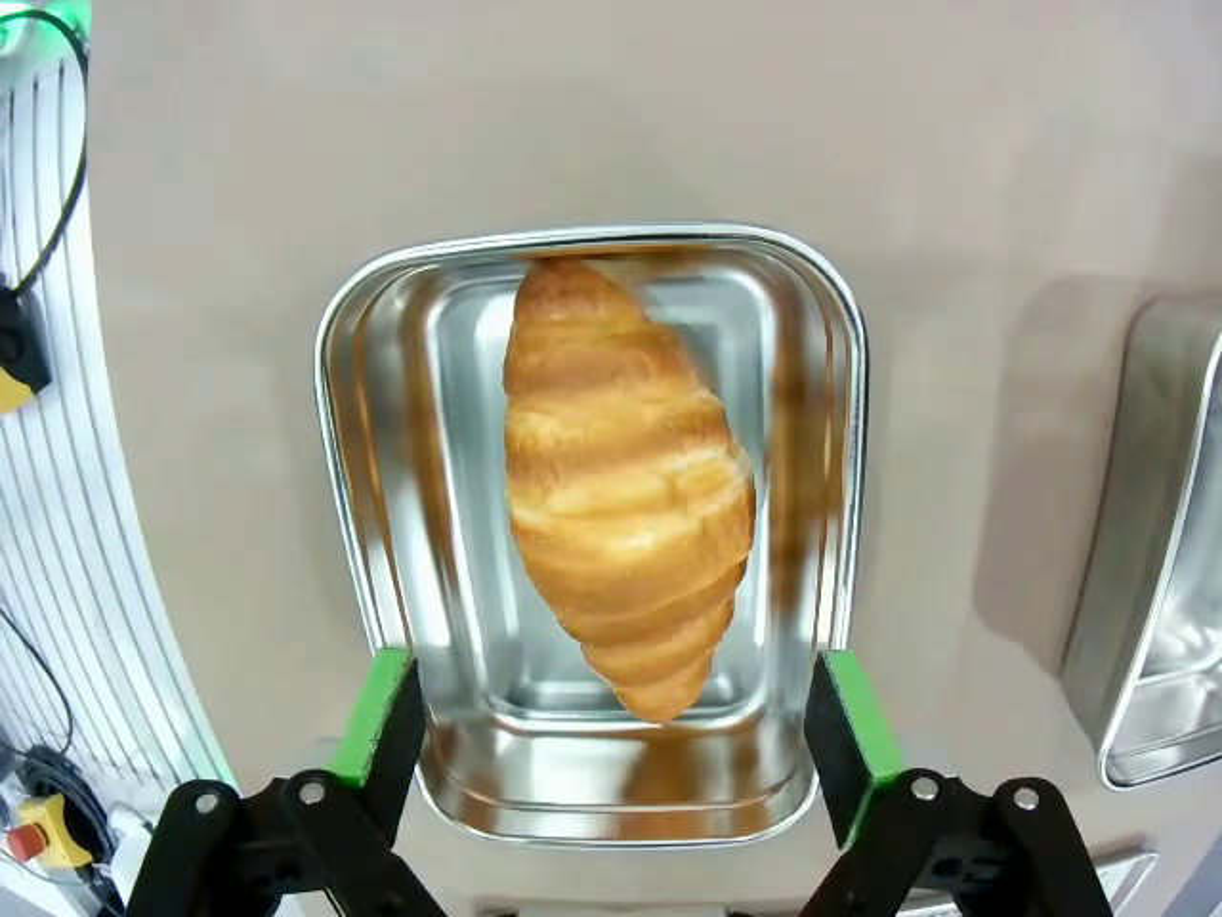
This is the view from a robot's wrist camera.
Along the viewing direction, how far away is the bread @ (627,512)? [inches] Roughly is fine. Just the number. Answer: 7
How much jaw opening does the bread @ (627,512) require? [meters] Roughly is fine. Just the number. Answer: 0.07
